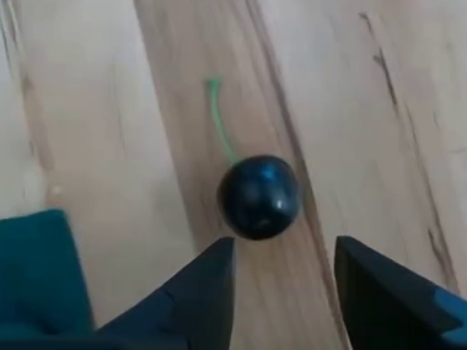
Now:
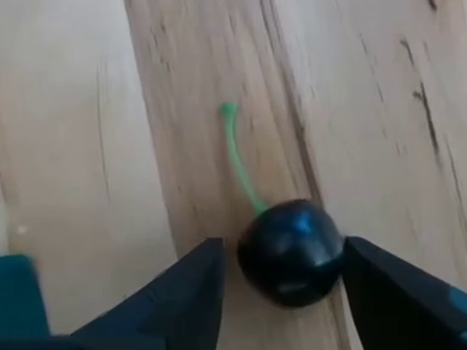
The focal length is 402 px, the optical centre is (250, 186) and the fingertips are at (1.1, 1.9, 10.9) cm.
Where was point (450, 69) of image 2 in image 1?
[403, 35]
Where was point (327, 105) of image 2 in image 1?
[302, 73]
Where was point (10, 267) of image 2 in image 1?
[48, 220]
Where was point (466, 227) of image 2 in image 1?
[423, 167]
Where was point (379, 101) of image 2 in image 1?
[345, 65]
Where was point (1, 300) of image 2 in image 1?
[43, 245]
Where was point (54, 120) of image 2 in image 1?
[80, 98]
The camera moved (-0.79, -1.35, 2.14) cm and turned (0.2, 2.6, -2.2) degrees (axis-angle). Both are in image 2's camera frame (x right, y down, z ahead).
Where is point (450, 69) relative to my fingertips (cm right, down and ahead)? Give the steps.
Same point in image 1: (403, 35)
Lens distortion: small
Corrected for the turn = (403, 35) rotated by (-0.2, -2.6, 2.2) degrees = (388, 45)
Parallax in x = 388 - 450 = -62 px
Pixels from centre = 388 - 250 = 138 px
Depth = (focal length · move right - pixels from centre · move ahead) / parallax = (402 · (-0.79) - 138 · 2.14) / (-62) = (-317.58 - 295.32) / (-62) = -612.9 / (-62) = 9.9 cm
Right of the camera = (x - centre x) · depth / focal length = (450 - 250) · 9.9 / 402 = 4.9 cm
Down from the camera = (y - centre y) · depth / focal length = (69 - 186) · 9.9 / 402 = -2.9 cm
From the fingertips = (right, down, depth) - fingertips = (4.9, -2.9, 9.9) - (1.1, 1.9, 10.9) = (3.8, -4.8, -1.0) cm
Is that point where the fingertips would close? no
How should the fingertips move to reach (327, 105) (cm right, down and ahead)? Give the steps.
Same point in image 1: (302, 73)
Lens distortion: small
Corrected for the turn = (302, 73) rotated by (-0.2, -2.6, 2.2) degrees = (288, 77)
Parallax in x = 288 - 327 = -39 px
Pixels from centre = 288 - 250 = 38 px
Depth = (focal length · move right - pixels from centre · move ahead) / parallax = (402 · (-0.79) - 38 · 2.14) / (-39) = (-317.58 - 81.32) / (-39) = -398.9 / (-39) = 10.2 cm
Right of the camera = (x - centre x) · depth / focal length = (327 - 250) · 10.2 / 402 = 2.0 cm
Down from the camera = (y - centre y) · depth / focal length = (105 - 186) · 10.2 / 402 = -2.1 cm
From the fingertips = (right, down, depth) - fingertips = (2.0, -2.1, 10.2) - (1.1, 1.9, 10.9) = (0.9, -4.0, -0.7) cm
Is that point where the fingertips would close? no
